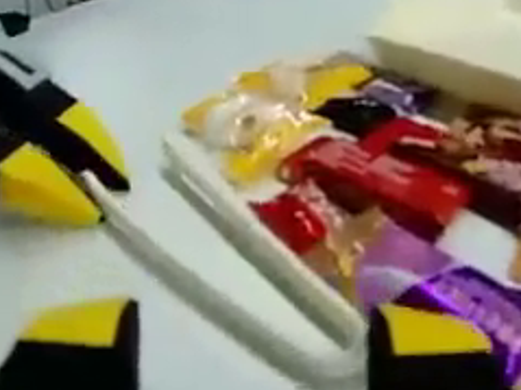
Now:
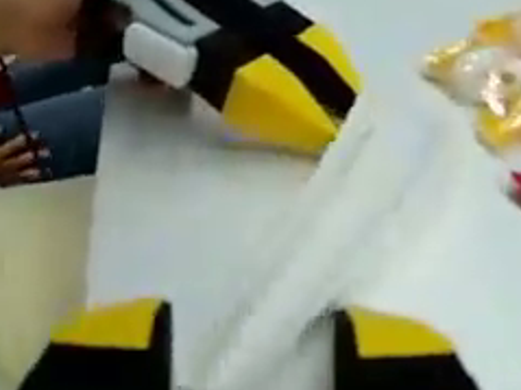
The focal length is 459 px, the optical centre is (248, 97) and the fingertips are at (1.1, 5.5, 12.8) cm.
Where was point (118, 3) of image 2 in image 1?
out of view
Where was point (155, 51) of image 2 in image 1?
out of view
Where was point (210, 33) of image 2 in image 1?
out of view
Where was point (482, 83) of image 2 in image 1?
[230, 130]
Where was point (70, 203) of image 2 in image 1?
out of view
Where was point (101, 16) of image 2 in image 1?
out of view
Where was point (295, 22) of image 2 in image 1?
[58, 102]
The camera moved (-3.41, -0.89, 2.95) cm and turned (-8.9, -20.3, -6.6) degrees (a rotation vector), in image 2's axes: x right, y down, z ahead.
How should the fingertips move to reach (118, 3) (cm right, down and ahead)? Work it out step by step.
Match in image 1: out of view, so can't triangulate
Depth ≈ 19.6 cm
Right of the camera ≈ -5.8 cm
Down from the camera ≈ -4.2 cm
Offset = (right, down, depth) - fingertips = (-5.8, -4.2, 19.6) - (1.1, 5.5, 12.8) = (-6.9, -9.7, 6.8) cm
Between the fingers? no
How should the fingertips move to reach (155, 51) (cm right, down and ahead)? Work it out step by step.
Match in image 1: out of view, so can't triangulate
Depth ≈ 18.7 cm
Right of the camera = (x - centre x) * depth / focal length = (155 - 248) * 18.7 / 459 = -3.8 cm
Down from the camera = (y - centre y) * depth / focal length = (51 - 97) * 18.7 / 459 = -1.9 cm
Offset = (right, down, depth) - fingertips = (-3.8, -1.9, 18.7) - (1.1, 5.5, 12.8) = (-4.9, -7.4, 5.9) cm
Between the fingers? no
